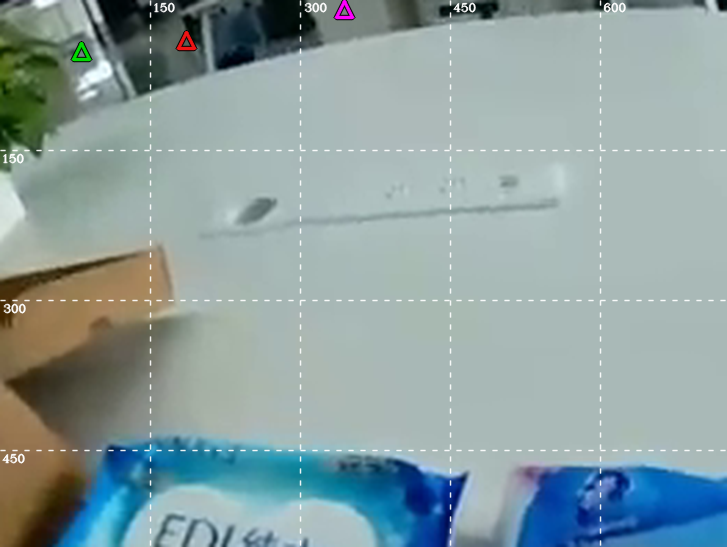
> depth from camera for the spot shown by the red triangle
That's 17.3 feet.
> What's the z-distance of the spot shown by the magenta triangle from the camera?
Close to 9.7 feet.
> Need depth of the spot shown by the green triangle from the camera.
The depth is 17.3 feet.
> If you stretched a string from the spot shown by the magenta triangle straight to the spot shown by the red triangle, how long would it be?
Just about 9.8 feet.
